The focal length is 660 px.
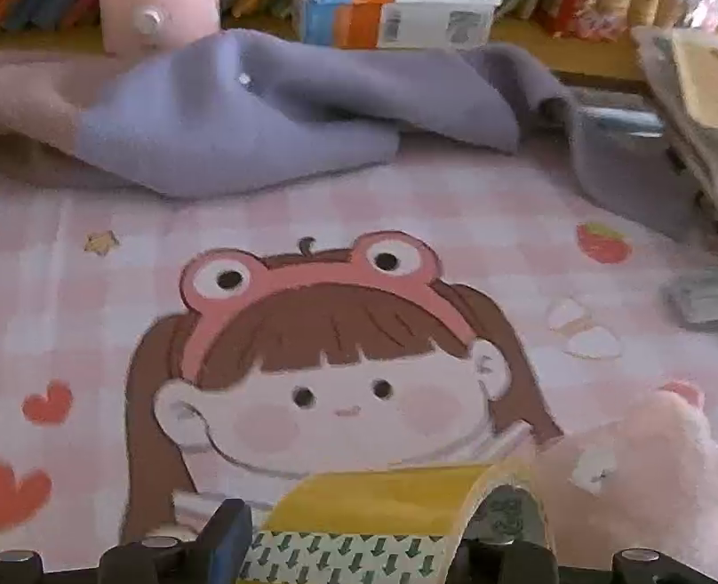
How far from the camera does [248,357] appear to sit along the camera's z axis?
12.19 inches

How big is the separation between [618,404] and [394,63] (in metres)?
0.255

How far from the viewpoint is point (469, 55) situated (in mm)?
450

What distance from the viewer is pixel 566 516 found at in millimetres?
181

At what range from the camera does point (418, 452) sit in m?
0.285

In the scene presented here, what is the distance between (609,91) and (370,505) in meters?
0.497

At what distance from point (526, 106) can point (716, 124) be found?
133mm

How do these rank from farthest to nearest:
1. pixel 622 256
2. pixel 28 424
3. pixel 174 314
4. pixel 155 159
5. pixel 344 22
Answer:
1. pixel 344 22
2. pixel 622 256
3. pixel 155 159
4. pixel 174 314
5. pixel 28 424

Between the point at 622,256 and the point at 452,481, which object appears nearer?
the point at 452,481

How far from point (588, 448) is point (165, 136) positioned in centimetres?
27.3

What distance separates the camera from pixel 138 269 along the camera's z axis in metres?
0.342

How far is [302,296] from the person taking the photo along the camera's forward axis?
34.1 centimetres

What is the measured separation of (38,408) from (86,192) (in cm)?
15.7

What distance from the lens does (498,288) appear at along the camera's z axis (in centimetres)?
36.3

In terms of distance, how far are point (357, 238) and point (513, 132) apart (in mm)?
146

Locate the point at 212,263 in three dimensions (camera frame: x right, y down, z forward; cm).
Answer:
(-7.8, -1.6, 35.1)

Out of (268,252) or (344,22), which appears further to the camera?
(344,22)

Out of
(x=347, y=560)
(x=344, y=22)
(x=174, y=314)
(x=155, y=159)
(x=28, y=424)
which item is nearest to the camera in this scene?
(x=347, y=560)

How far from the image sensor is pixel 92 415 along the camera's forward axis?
0.277 meters

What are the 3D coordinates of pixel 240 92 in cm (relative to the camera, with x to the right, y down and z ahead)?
(-6.7, -11.5, 36.7)

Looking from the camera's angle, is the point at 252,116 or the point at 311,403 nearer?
the point at 311,403

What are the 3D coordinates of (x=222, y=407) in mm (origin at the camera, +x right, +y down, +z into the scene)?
(-61, 51, 289)

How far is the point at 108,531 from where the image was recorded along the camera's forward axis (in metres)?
0.241
